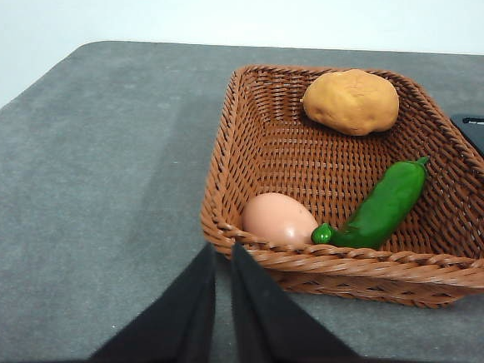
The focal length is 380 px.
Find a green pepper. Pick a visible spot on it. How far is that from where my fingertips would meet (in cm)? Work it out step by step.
Where the fingertips would meet: pixel (226, 254), depth ~ 12.3 cm
Green pepper: pixel (368, 229), depth ~ 24.9 cm
Ahead = object depth - fingertip depth = 24.9 - 12.3 = 12.6 cm
Right of the fingertips ~ 9.4 cm
Down from the fingertips ~ 1.4 cm
Distance = sqrt(ahead**2 + right**2 + down**2) = sqrt(12.6**2 + 9.4**2 + 1.4**2) = 15.8 cm
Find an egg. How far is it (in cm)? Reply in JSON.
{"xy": [273, 216], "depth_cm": 24.1}
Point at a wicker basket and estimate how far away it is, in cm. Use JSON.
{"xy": [270, 150], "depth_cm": 38.0}
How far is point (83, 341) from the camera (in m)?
0.22
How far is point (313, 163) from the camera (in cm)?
36.1
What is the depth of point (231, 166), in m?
0.28
